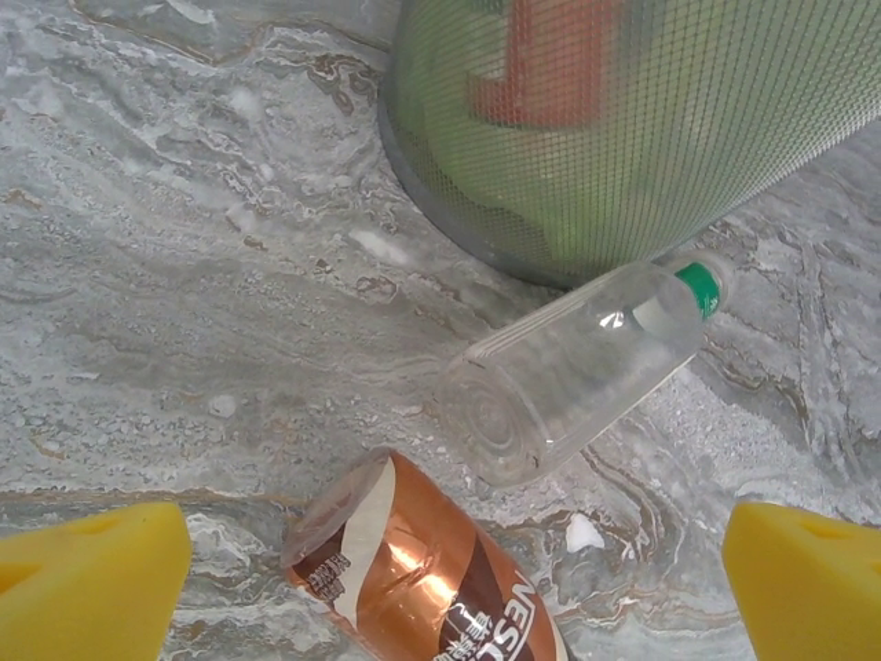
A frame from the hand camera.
Could you estimate how far the brown-labelled bottle at (x=420, y=572) is from the fingertips of the gripper (millimeters)? Number only.
Answer: 89
